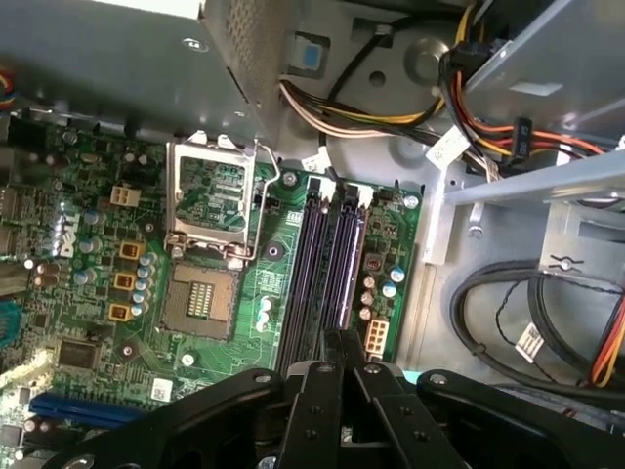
Comparing the surface at (135, 227) with the surface at (602, 449), the nearer to the camera is the surface at (602, 449).
The straight-line distance between the surface at (252, 173) and the surface at (135, 227) is 0.08 m.
A string stretched from the surface at (371, 34) to the surface at (602, 449) would measure 0.23 m.
The camera is separated from the surface at (91, 229) by 0.23 m.
Comparing the surface at (371, 34) with the surface at (252, 173), the object at greater depth is the surface at (371, 34).
In camera coordinates, the surface at (94, 182) has a depth of 0.23 m.
